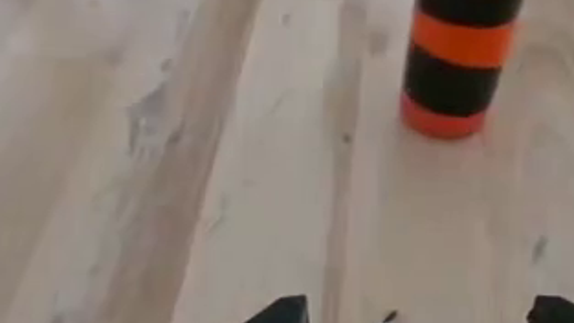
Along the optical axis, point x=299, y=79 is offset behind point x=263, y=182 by 1.3 inches.
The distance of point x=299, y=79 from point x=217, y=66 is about 1.2 inches.
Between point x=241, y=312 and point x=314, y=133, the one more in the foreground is point x=241, y=312.
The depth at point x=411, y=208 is 7.2 inches.
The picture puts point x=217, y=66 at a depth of 9.0 inches.
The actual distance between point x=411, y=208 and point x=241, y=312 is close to 2.4 inches.
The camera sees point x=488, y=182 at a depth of 7.5 inches.
